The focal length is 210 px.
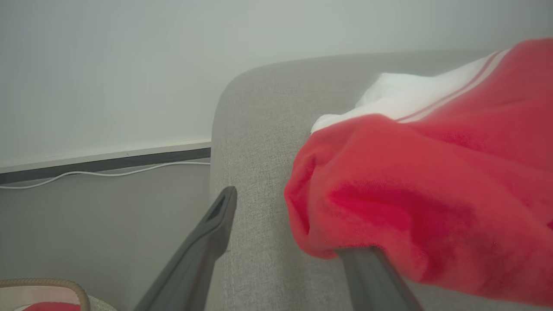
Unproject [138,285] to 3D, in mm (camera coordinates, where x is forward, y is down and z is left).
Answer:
(455, 247, 300)

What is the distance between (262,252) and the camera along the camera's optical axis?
148mm

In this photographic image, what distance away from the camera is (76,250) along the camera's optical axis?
0.50 meters

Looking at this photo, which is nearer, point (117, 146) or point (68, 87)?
point (68, 87)

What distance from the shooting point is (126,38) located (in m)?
0.41

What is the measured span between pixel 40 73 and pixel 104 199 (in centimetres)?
33.6

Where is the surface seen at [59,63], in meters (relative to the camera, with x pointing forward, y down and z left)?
(0.426, -0.230, 0.455)

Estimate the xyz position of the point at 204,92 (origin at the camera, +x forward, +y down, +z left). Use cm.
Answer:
(53.0, -19.9, 17.7)

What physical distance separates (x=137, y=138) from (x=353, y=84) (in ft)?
2.01

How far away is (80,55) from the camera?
1.379 feet

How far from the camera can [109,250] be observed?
1.652 feet

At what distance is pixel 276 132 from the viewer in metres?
0.21

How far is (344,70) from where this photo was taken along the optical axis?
0.28 m

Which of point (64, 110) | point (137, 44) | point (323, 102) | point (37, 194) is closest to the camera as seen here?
point (323, 102)

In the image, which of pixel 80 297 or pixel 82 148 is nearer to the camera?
pixel 80 297

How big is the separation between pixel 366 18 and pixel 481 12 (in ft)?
0.91

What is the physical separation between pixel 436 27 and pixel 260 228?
2.019 feet

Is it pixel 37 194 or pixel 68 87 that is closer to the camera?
pixel 68 87

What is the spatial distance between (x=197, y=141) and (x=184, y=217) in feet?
0.76

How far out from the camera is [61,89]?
46.8 centimetres

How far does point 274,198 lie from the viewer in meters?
0.17

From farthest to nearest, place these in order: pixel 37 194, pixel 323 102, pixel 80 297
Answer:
pixel 37 194, pixel 80 297, pixel 323 102

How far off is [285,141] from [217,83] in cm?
39.4
